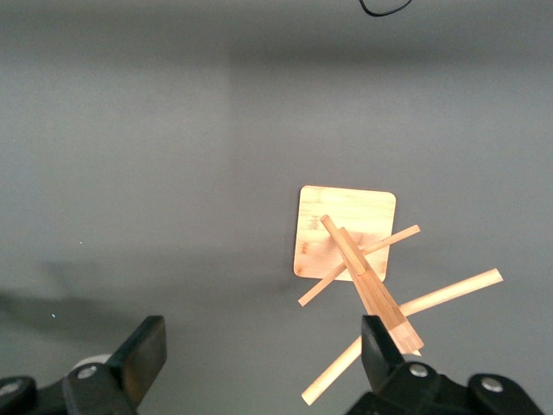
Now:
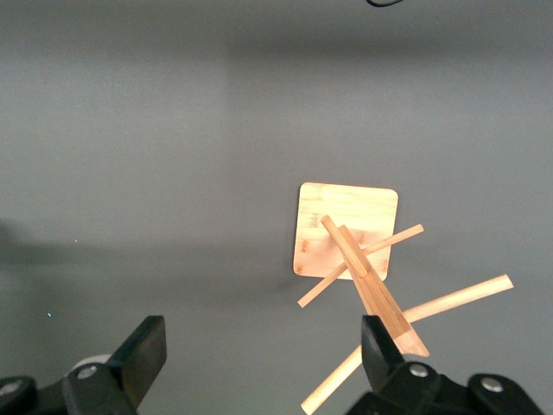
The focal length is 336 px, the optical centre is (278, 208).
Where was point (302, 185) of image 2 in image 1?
[303, 188]
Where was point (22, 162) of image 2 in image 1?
[30, 165]
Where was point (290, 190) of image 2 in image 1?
[291, 193]
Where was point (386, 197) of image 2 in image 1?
[384, 200]
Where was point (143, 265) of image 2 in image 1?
[146, 267]
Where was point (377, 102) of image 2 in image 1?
[375, 108]
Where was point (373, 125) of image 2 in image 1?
[371, 130]
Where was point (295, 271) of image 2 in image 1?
[296, 273]
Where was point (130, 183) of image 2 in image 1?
[135, 186]
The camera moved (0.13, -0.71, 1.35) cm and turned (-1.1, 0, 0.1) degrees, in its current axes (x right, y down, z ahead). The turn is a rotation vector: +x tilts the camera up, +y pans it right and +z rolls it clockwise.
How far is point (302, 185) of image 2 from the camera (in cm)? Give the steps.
Same point in image 1: (303, 188)
Lens distortion: small
Without the rotation = (303, 188) rotated by (1.1, 0, -0.1) degrees = (303, 181)
Shift in y = 181 - 185 = -4 px, too small to triangulate
Depth ≈ 55.2 cm
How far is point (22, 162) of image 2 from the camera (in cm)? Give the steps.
Same point in image 1: (30, 165)
Lens distortion: small
Without the rotation = (30, 165) rotated by (1.1, 0, -0.1) degrees = (29, 159)
Shift in x = 29 - 22 = 7 px, too small to triangulate
Depth ≈ 57.3 cm
